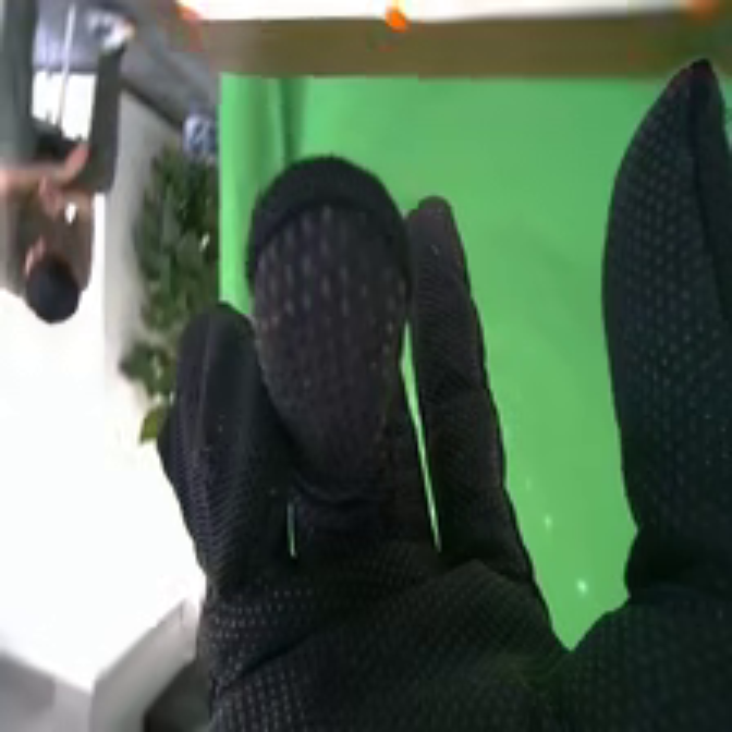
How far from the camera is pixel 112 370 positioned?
2.61m

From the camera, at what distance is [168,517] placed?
2998 mm

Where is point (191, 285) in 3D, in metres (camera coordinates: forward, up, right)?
(2.687, 0.318, -1.303)

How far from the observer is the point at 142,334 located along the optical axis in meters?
2.73

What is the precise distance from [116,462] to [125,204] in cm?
105.1

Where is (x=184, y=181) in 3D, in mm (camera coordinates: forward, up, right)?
(2712, 756, -1365)

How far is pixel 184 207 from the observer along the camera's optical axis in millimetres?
2711

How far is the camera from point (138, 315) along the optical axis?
8.977 feet

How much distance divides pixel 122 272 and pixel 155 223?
0.971 ft

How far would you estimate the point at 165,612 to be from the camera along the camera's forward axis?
305.8cm

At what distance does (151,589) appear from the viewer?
2.95m

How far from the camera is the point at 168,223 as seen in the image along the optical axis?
266.9 cm

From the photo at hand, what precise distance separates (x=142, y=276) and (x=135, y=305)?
131 mm

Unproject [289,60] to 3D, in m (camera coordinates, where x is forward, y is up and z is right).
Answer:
(0.252, 0.117, -0.055)

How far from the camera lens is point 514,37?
20.4 cm
